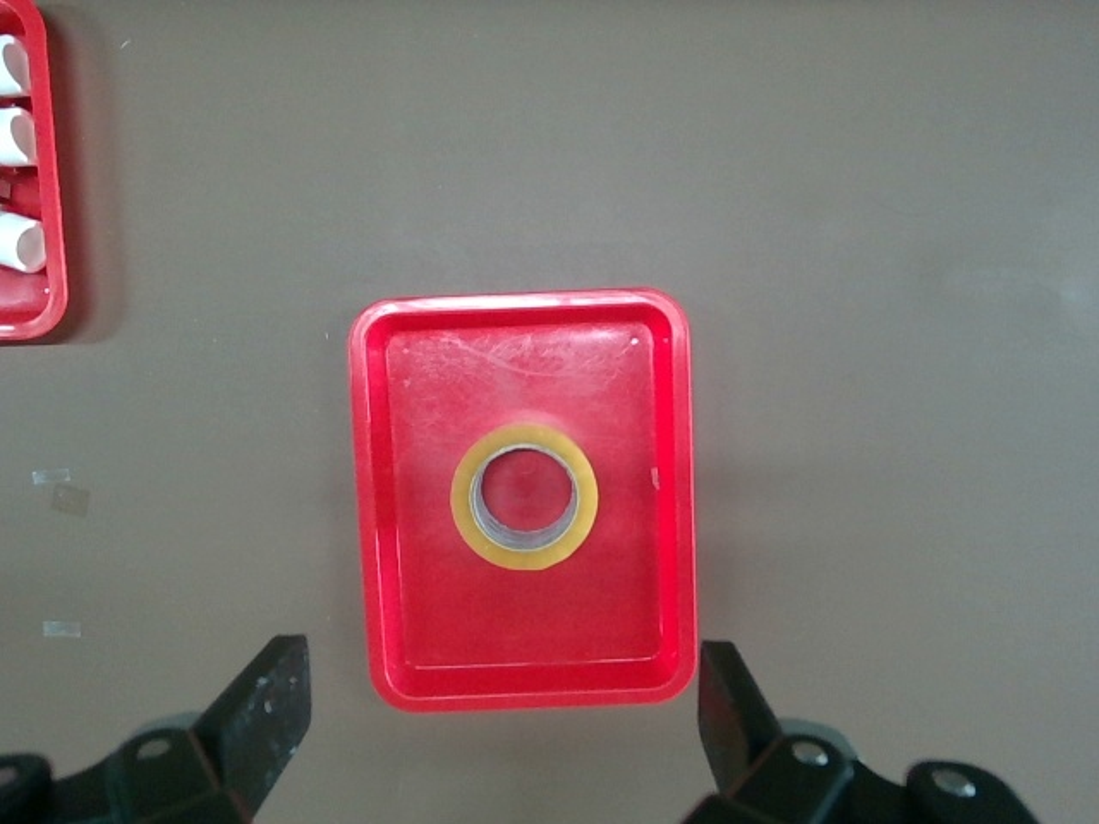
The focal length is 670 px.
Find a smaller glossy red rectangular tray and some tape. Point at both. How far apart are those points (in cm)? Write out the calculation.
Smaller glossy red rectangular tray: pixel (467, 634), depth: about 56.2 cm
Tape: pixel (509, 548), depth: about 50.9 cm
Difference across the image: about 9.2 cm
Depth difference = 56.2 - 50.9 = 5.3 cm
Distance = sqrt(difference across the image^2 + depth difference^2) = sqrt(9.2^2 + 5.3^2) = 10.6 cm
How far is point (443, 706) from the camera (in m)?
0.536
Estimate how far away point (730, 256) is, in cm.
54.1
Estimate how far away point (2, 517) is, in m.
0.556
